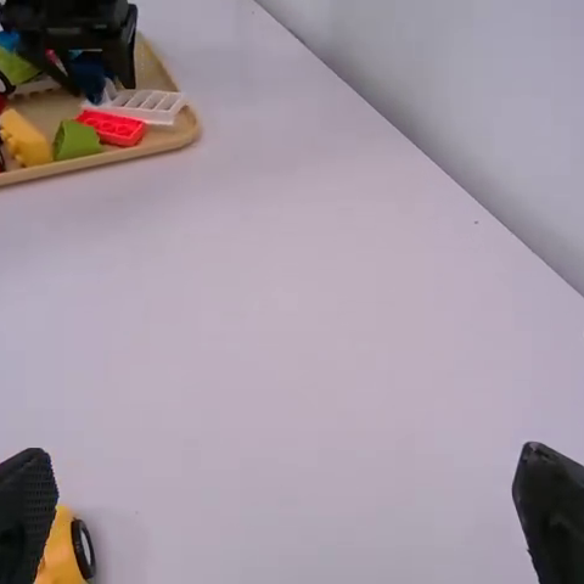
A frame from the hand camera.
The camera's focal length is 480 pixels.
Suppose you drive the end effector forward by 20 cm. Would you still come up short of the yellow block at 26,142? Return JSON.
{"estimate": true}
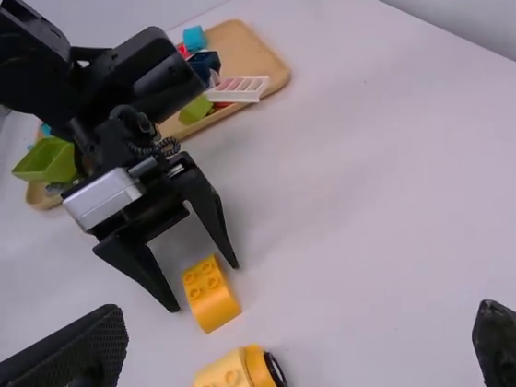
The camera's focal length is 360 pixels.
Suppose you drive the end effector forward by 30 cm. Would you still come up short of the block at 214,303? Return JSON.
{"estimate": false}
